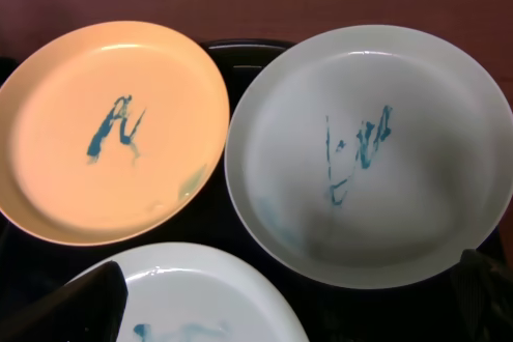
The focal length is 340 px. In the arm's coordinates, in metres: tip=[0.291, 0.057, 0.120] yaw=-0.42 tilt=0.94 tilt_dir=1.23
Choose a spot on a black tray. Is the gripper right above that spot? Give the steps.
Black tray: at (404, 317)
Going straight down, the gripper lands at: (302, 318)
Offset right in the image: about 0.060 m
Offset up in the image: about 0.001 m
Image right, in the arm's axes = (cos(yaw), sin(yaw)) = (cos(-0.42), sin(-0.42)) = (0.913, -0.408)
Image up, in the arm's axes = (-sin(yaw), cos(yaw)) = (0.408, 0.913)
Move = offset right * image right + offset up * image up = 0.060 * (0.913, -0.408) + 0.001 * (0.408, 0.913) = (0.055, -0.024) m
New position = tip + move = (0.291, 0.057) + (0.055, -0.024) = (0.346, 0.033) m
Length of the move = sqrt(0.055^2 + (-0.024)^2) = 0.060 m
Lined up (within 0.02 m)? 0.060 >= 0.02, so no
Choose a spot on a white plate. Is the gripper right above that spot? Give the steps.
White plate: at (368, 210)
Going straight down, the gripper lands at: (302, 318)
Offset right in the image: about 0.044 m
Offset up in the image: about 0.061 m
Image right, in the arm's axes = (cos(yaw), sin(yaw)) = (cos(-0.42), sin(-0.42)) = (0.913, -0.408)
Image up, in the arm's axes = (-sin(yaw), cos(yaw)) = (0.408, 0.913)
Move = offset right * image right + offset up * image up = 0.044 * (0.913, -0.408) + 0.061 * (0.408, 0.913) = (0.065, 0.038) m
New position = tip + move = (0.291, 0.057) + (0.065, 0.038) = (0.356, 0.095) m
Length of the move = sqrt(0.065^2 + 0.038^2) = 0.075 m
Lined up (within 0.02 m)? 0.075 >= 0.02, so no
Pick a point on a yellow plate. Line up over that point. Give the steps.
Yellow plate: at (105, 127)
Going straight down, the gripper lands at: (302, 318)
Offset right in the image: about -0.150 m
Offset up in the image: about 0.132 m
Image right, in the arm's axes = (cos(yaw), sin(yaw)) = (cos(-0.42), sin(-0.42)) = (0.913, -0.408)
Image up, in the arm's axes = (-sin(yaw), cos(yaw)) = (0.408, 0.913)
Move = offset right * image right + offset up * image up = -0.150 * (0.913, -0.408) + 0.132 * (0.408, 0.913) = (-0.083, 0.182) m
New position = tip + move = (0.291, 0.057) + (-0.083, 0.182) = (0.208, 0.239) m
Length of the move = sqrt((-0.083)^2 + 0.182^2) = 0.200 m
Lined up before the move (within 0.02 m)? 0.200 >= 0.02, so no
